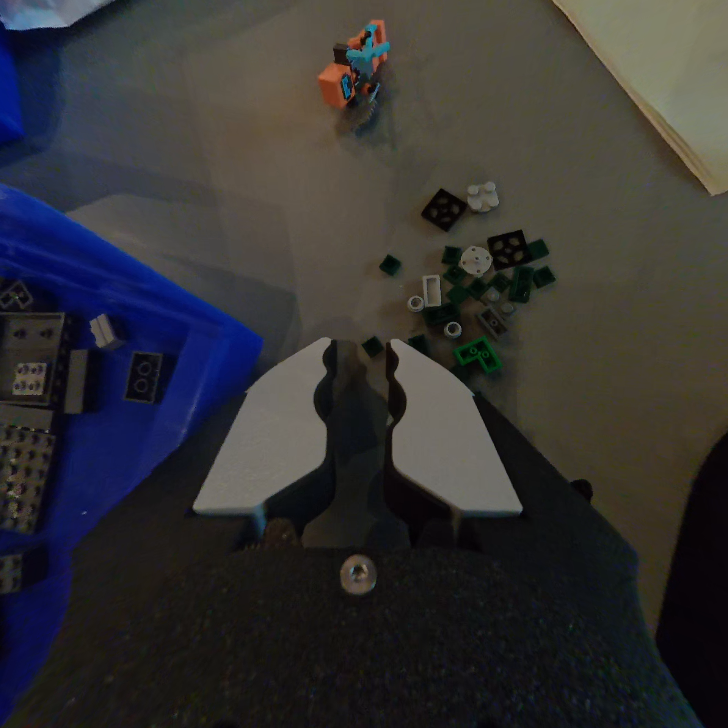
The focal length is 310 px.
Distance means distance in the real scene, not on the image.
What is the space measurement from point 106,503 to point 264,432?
0.13m

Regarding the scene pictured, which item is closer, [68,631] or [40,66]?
[68,631]

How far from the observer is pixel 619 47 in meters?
0.15

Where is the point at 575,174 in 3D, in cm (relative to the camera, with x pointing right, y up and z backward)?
(10.3, 9.2, -14.9)

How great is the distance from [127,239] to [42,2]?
6.09 inches

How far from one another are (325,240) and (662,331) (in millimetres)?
162

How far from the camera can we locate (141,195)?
177mm

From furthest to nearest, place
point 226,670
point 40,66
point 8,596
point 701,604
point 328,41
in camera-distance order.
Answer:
1. point 40,66
2. point 328,41
3. point 8,596
4. point 701,604
5. point 226,670

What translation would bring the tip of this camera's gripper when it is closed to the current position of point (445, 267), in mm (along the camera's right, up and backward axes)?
(42, 38, -7)

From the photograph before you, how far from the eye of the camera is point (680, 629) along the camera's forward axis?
11.3 cm

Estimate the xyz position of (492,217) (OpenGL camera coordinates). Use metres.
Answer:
(0.064, 0.073, -0.152)

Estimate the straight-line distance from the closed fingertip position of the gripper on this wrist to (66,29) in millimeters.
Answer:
293

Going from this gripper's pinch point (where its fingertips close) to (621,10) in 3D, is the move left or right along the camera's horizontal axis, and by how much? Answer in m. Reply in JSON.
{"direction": "right", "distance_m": 0.131}

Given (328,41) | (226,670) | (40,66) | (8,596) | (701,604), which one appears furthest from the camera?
(40,66)

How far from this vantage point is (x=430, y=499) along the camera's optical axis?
65 mm

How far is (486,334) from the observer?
14.4 cm

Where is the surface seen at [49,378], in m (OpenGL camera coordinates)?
(-0.157, -0.007, -0.153)

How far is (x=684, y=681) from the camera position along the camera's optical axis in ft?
0.35

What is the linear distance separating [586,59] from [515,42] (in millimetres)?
37

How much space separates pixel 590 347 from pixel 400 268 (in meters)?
0.09

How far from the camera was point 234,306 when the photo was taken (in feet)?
0.53

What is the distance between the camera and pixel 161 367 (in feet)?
0.48

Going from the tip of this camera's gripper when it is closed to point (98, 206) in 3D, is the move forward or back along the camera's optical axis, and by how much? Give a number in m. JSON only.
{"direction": "forward", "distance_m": 0.036}

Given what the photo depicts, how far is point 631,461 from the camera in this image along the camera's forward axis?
0.13 metres

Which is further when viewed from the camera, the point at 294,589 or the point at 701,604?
the point at 701,604

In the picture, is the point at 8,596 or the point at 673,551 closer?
the point at 673,551

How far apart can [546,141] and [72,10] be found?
0.959 feet
